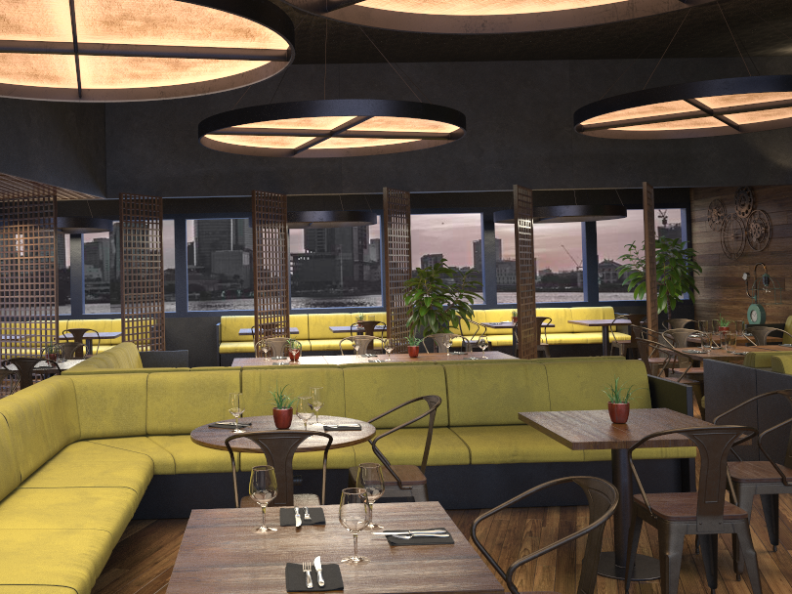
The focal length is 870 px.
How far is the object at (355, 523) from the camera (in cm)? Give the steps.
Endpoints: (354, 487), (354, 563)
True size ≈ 22.4 cm
Apparent size = 563 - 487 = 76 px
Distance from the camera = focal length · true size / apparent size = 870 · 22.4 / 76 = 256.4 cm
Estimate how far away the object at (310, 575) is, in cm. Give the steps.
Endpoints: (285, 577), (341, 575)
True size ≈ 15.8 cm
Apparent size = √((341 - 285)² + (577 - 575)²) = 56 px
Distance from the camera = focal length · true size / apparent size = 870 · 15.8 / 56 = 245.5 cm
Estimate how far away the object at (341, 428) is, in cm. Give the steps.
Endpoints: (321, 427), (361, 427)
True size ≈ 21.7 cm
Apparent size = 361 - 321 = 40 px
Distance from the camera = focal length · true size / apparent size = 870 · 21.7 / 40 = 472.0 cm
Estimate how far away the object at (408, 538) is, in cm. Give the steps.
Endpoints: (374, 535), (448, 532)
True size ≈ 23.6 cm
Apparent size = √((448 - 374)² + (535 - 532)²) = 74 px
Distance from the camera = focal length · true size / apparent size = 870 · 23.6 / 74 = 277.5 cm
